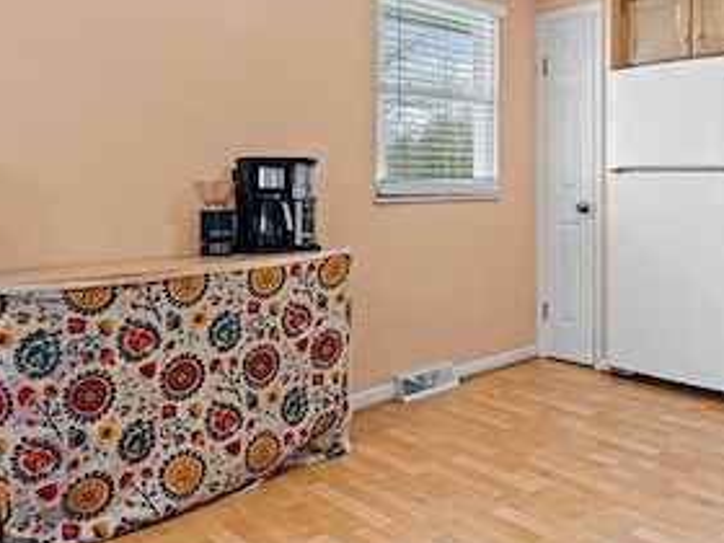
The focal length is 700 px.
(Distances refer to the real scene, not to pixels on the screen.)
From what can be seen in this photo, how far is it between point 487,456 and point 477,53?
7.07 ft

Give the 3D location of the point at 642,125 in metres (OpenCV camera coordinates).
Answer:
(1.51, -0.78, 3.48)

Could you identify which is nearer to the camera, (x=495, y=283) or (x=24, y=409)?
(x=24, y=409)

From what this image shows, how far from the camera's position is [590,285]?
12.8 ft

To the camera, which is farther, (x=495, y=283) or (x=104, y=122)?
(x=495, y=283)

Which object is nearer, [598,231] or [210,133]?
[210,133]

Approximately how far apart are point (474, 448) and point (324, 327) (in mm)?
786

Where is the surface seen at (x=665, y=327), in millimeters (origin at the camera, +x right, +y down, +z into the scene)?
(1603, 294, 3504)

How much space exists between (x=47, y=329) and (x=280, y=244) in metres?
0.86

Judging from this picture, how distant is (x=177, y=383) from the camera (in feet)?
8.30

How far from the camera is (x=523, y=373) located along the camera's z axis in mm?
3931

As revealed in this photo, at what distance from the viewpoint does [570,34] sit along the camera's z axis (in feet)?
12.6

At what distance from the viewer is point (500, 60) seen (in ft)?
12.6

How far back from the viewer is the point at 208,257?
110 inches

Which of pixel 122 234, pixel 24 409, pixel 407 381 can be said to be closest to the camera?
pixel 24 409

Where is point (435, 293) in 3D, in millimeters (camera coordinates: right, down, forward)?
(416, 103, 3722)

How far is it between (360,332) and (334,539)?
48.7 inches

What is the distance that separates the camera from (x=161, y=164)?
9.16 ft

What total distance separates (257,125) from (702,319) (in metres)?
2.33

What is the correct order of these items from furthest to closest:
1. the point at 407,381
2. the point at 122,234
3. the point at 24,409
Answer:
the point at 407,381
the point at 122,234
the point at 24,409

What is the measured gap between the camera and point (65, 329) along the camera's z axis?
7.64ft

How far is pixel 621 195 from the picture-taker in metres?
3.64

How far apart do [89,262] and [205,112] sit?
0.70m
